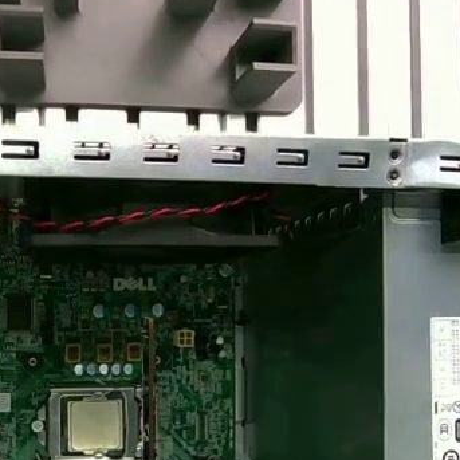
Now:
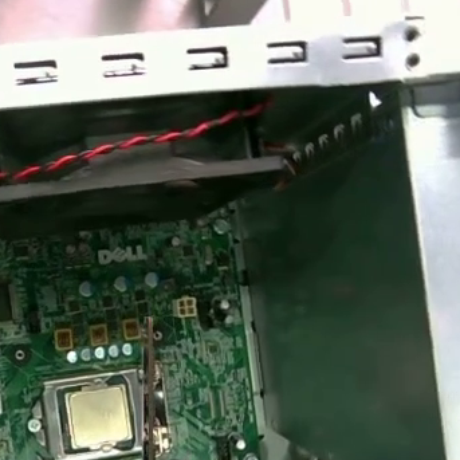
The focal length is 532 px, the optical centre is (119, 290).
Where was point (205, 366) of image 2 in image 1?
[196, 393]
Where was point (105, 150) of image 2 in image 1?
[137, 216]
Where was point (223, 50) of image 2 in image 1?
[241, 149]
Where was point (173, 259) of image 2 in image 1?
[179, 293]
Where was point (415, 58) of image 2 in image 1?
[395, 173]
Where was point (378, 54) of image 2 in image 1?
[366, 166]
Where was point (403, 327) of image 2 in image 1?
[364, 386]
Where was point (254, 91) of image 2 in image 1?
[262, 184]
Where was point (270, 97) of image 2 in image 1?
[276, 186]
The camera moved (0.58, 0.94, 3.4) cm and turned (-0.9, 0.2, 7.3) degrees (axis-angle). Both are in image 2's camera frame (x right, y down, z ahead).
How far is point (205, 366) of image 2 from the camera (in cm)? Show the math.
Same point in image 1: (196, 393)
Lens distortion: small
With the camera's turn undone = (196, 393) rotated by (0.9, -0.2, -7.3) degrees = (206, 374)
Shift in y = 374 - 366 = 8 px, too small to triangulate
Depth: about 29.6 cm
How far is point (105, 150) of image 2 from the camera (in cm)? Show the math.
Same point in image 1: (137, 216)
Lens distortion: small
With the camera's turn undone = (137, 216) rotated by (0.9, -0.2, -7.3) degrees = (125, 206)
Shift in y = 206 - 150 = 56 px
Pixels from centre = 206 - 290 = -84 px
Depth = (focal length * move down - pixels from centre * move ahead) / shift = (532 * 0.94 - (-84) * 3.4) / 56 = (500.08 - (-285.6)) / 56 = 785.68 / 56 = 14.0 cm
